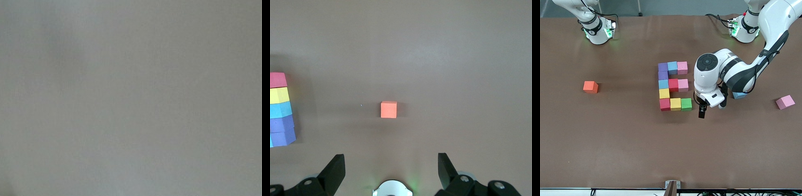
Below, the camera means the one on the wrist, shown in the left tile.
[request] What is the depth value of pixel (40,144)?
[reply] 33.4 cm
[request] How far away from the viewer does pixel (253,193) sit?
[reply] 37.6 cm
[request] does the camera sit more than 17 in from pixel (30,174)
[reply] No
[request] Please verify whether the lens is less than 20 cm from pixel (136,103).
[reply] No
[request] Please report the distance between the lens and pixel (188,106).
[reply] 36.1 cm
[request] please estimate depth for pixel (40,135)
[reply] 33.3 cm
